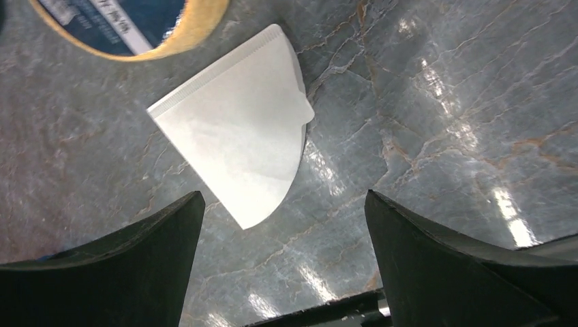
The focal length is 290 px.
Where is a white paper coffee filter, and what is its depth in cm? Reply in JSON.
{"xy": [238, 153], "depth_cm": 21.0}
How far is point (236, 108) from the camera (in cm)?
19.2
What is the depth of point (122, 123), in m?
0.224
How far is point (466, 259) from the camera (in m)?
0.068
